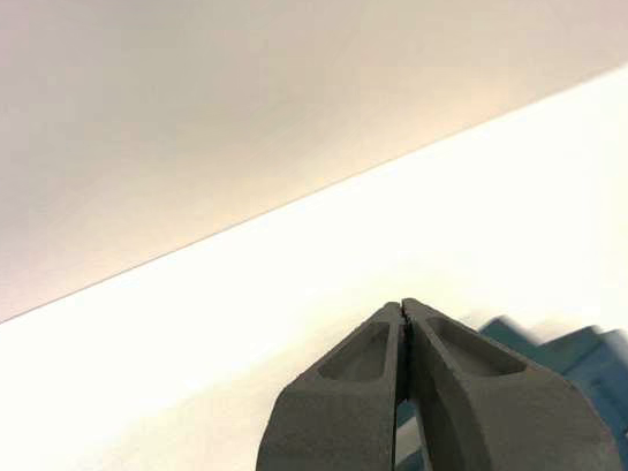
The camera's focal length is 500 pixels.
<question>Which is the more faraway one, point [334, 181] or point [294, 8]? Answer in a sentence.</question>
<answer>It's point [294, 8].</answer>
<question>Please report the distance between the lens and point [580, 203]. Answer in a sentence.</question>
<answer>Point [580, 203] sits about 37.4 cm away.</answer>
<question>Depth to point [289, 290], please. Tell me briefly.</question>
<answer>About 36.7 cm.</answer>
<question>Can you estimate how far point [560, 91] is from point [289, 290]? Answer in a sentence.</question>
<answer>They're about 28.1 cm apart.</answer>
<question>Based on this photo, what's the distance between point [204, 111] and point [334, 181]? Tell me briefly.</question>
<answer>About 12.5 cm.</answer>
